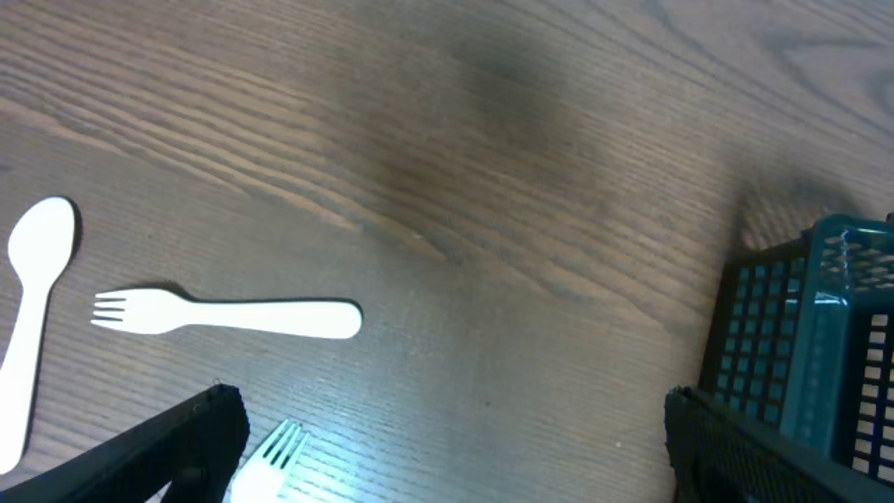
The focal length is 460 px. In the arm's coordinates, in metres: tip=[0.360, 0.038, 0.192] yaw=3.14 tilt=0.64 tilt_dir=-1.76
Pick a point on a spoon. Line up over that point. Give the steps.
Spoon: pixel (42, 239)
Going straight down, the gripper lands at: (404, 356)
Gap right in the image ≈ -0.221 m
Gap up in the image ≈ 0.069 m
Image right, in the arm's axes = (cos(yaw), sin(yaw)) = (cos(3.14), sin(3.14)) = (-1.000, 0.002)
Image up, in the arm's axes = (-sin(yaw), cos(yaw)) = (-0.002, -1.000)
Move = gap right · image right + gap up · image up = -0.221 · (-1.000, 0.002) + 0.069 · (-0.002, -1.000) = (0.221, -0.069) m
New position = tip + move = (0.360, 0.038) + (0.221, -0.069) = (0.581, -0.031) m
Length of the move = √(0.221² + (-0.069)²) = 0.232 m
Lined up before the move (within 0.02 m)? 0.232 ≥ 0.02, so no
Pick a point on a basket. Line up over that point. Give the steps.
Basket: pixel (799, 351)
Going straight down, the gripper lands at: (404, 356)
Gap right in the image ≈ 0.208 m
Gap up in the image ≈ 0.007 m
Image right, in the arm's axes = (cos(yaw), sin(yaw)) = (cos(3.14), sin(3.14)) = (-1.000, 0.002)
Image up, in the arm's axes = (-sin(yaw), cos(yaw)) = (-0.002, -1.000)
Move = gap right · image right + gap up · image up = 0.208 · (-1.000, 0.002) + 0.007 · (-0.002, -1.000) = (-0.208, -0.007) m
New position = tip + move = (0.360, 0.038) + (-0.208, -0.007) = (0.152, 0.031) m
Length of the move = √((-0.208)² + (-0.007)²) = 0.208 m
Lined up before the move (within 0.02 m)? 0.208 ≥ 0.02, so no
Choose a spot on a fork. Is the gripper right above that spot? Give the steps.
Fork: pixel (147, 312)
Going straight down, the gripper lands at: (404, 356)
Gap right in the image ≈ -0.157 m
Gap up in the image ≈ 0.026 m
Image right, in the arm's axes = (cos(yaw), sin(yaw)) = (cos(3.14), sin(3.14)) = (-1.000, 0.002)
Image up, in the arm's axes = (-sin(yaw), cos(yaw)) = (-0.002, -1.000)
Move = gap right · image right + gap up · image up = -0.157 · (-1.000, 0.002) + 0.026 · (-0.002, -1.000) = (0.157, -0.026) m
New position = tip + move = (0.360, 0.038) + (0.157, -0.026) = (0.517, 0.012) m
Length of the move = √(0.157² + (-0.026)²) = 0.159 m
Lined up (within 0.02 m)? 0.159 ≥ 0.02, so no
